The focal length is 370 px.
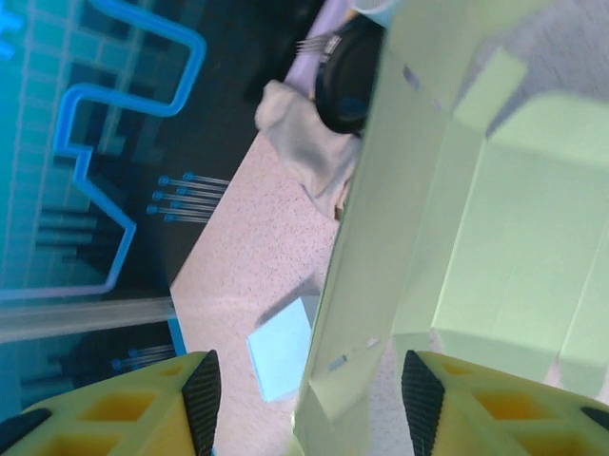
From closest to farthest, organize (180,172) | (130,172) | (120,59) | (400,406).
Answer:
(400,406)
(120,59)
(130,172)
(180,172)

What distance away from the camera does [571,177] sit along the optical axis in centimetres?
30.3

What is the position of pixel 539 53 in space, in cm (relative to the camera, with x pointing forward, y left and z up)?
(32.9, -20.8, 15.9)

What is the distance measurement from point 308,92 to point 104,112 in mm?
294

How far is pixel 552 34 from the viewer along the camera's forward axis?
32.2 centimetres

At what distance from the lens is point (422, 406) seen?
8.0 cm

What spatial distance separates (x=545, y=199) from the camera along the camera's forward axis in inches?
12.33

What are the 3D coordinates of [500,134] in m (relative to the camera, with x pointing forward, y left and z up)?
(0.336, -0.177, 0.089)

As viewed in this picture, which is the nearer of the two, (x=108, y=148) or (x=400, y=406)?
(x=400, y=406)

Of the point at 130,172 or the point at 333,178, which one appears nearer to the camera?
the point at 333,178

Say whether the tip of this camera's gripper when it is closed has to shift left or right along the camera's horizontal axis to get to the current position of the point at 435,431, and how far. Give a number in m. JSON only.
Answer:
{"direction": "right", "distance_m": 0.024}

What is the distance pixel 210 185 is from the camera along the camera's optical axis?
28.20 inches

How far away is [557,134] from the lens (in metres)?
0.31

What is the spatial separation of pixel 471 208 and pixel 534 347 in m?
0.13

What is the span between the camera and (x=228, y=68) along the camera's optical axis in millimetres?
549

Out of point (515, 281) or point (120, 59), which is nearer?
point (515, 281)

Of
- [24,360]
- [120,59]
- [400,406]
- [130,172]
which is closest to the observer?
[400,406]

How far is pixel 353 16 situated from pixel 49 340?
0.85 meters

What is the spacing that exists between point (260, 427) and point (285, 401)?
0.309ft

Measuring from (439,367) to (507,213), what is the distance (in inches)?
11.60

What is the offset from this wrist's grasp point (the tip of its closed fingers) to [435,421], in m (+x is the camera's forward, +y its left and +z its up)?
(-0.020, -0.024, -0.003)

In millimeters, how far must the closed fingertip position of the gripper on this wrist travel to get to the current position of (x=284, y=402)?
539

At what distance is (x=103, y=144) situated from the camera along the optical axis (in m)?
0.56

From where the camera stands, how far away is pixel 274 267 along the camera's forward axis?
611 millimetres

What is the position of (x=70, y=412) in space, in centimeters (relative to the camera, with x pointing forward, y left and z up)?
(6.2, 4.0, -3.1)

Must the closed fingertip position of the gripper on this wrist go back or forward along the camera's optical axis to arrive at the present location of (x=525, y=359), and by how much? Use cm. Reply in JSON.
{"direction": "forward", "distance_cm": 22.7}

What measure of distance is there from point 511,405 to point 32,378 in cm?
91.0
